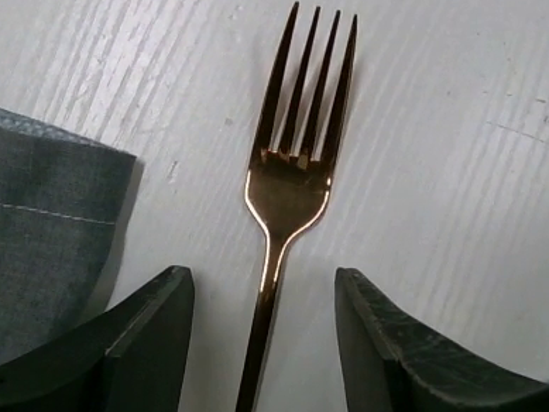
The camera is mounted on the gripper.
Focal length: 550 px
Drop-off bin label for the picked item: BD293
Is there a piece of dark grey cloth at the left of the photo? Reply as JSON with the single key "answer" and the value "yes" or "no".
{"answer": "yes"}
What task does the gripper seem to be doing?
The gripper seems to be lining up to pick up the fork.
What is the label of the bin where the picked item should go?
The picked item should go in the bin labelled BD293.
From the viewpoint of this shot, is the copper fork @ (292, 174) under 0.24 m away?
yes
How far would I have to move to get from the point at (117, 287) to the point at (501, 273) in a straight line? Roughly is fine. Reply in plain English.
The actual distance between the point at (117, 287) and the point at (501, 273) is close to 0.11 m.
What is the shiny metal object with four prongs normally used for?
It is normally used for picking up food and eating it.
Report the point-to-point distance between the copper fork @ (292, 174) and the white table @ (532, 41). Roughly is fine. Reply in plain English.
Going straight from the copper fork @ (292, 174) to the white table @ (532, 41) covers 0.08 m.
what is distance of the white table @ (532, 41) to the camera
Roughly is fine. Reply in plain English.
From the viewpoint of this photo, the white table @ (532, 41) is 0.16 m away.
